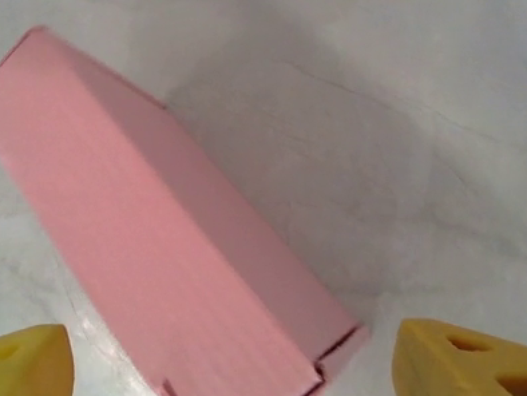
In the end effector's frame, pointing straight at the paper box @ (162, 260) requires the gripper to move down.
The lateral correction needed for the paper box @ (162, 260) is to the left.
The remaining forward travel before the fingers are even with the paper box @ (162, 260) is 5.5 centimeters.
